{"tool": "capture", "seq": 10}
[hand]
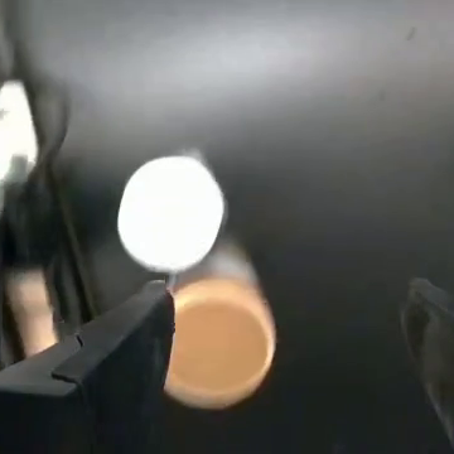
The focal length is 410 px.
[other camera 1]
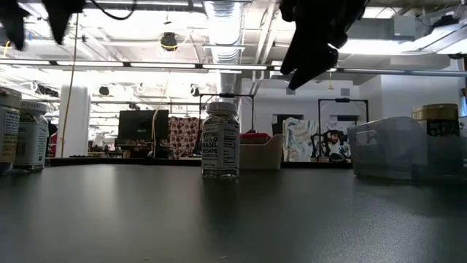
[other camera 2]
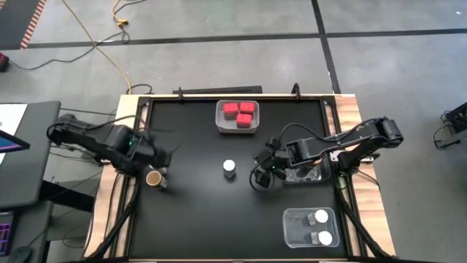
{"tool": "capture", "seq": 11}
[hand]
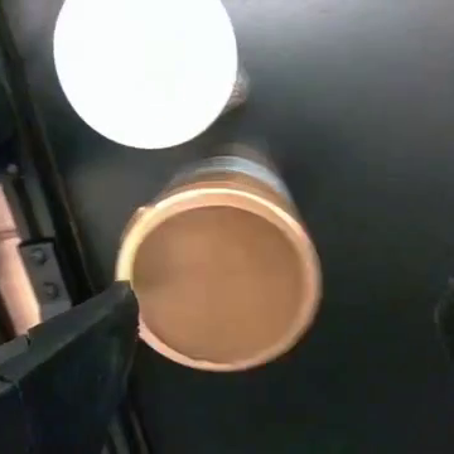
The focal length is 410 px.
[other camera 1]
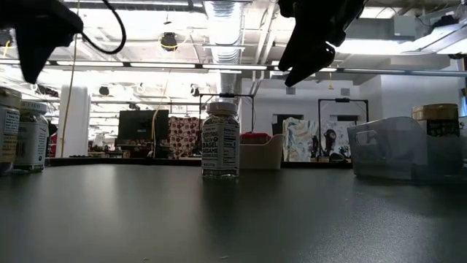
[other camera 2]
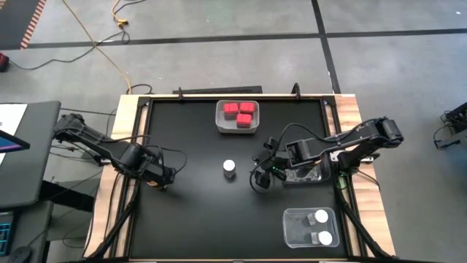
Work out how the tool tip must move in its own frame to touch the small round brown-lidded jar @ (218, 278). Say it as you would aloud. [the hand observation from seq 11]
Two centimetres left, zero centimetres up, one centimetre forward
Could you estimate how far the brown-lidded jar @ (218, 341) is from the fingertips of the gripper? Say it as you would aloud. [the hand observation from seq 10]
Nine centimetres
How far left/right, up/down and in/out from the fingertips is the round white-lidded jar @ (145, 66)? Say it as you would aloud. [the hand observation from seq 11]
Four centimetres left, six centimetres up, two centimetres forward
